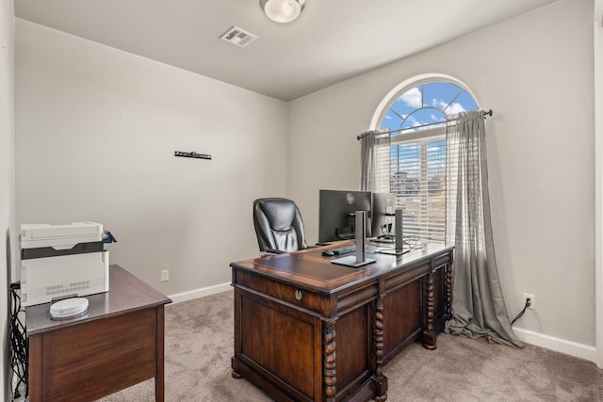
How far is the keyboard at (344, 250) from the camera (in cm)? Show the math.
Endpoints: (332, 252), (355, 248)
True size ≈ 18.0 cm
Size in pixels = √((355 − 332)² + (252 − 248)²) = 23 px
Focal length ≈ 300 px
Depth = focal length × true size ÷ size in pixels = 300 × 18.0 ÷ 23 = 234.8 cm
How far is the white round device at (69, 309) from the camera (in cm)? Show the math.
Endpoints: (49, 311), (88, 305)
True size ≈ 15.7 cm
Size in pixels = √((88 − 49)² + (311 − 305)²) = 39 px
Depth = focal length × true size ÷ size in pixels = 300 × 15.7 ÷ 39 = 120.8 cm
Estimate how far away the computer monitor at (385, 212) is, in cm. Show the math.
Endpoints: (382, 192), (381, 235)
True size ≈ 32.8 cm
Size in pixels = √((382 − 381)² + (235 − 192)²) = 43 px
Depth = focal length × true size ÷ size in pixels = 300 × 32.8 ÷ 43 = 228.8 cm
